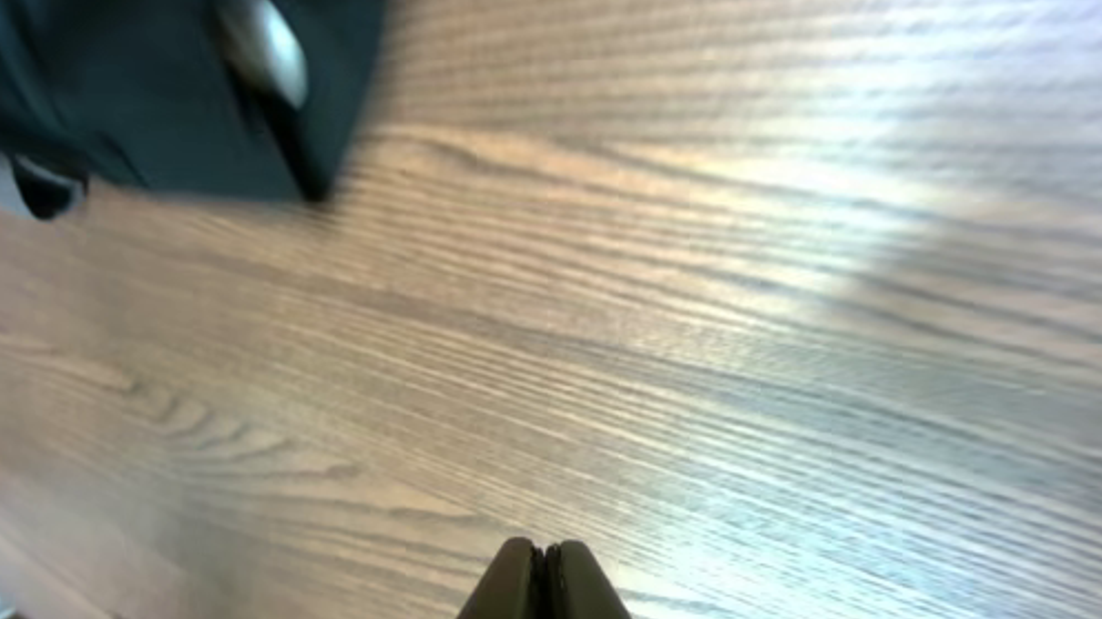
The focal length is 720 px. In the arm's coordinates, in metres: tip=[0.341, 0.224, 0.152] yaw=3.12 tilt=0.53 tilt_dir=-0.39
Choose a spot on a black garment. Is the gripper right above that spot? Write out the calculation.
Black garment: at (27, 43)
Going straight down, the gripper lands at: (783, 315)
Error right in the image ≈ -0.364 m
Error up in the image ≈ 0.098 m
Image right, in the arm's axes = (cos(yaw), sin(yaw)) = (cos(3.12), sin(3.12)) = (-1.000, 0.022)
Image up, in the arm's axes = (-sin(yaw), cos(yaw)) = (-0.022, -1.000)
Move = error right × image right + error up × image up = -0.364 × (-1.000, 0.022) + 0.098 × (-0.022, -1.000) = (0.362, -0.106) m
New position = tip + move = (0.341, 0.224) + (0.362, -0.106) = (0.703, 0.118) m
Length of the move = √(0.362² + (-0.106)²) = 0.377 m
Lined up (within 0.02 m)? 0.377 ≥ 0.02, so no
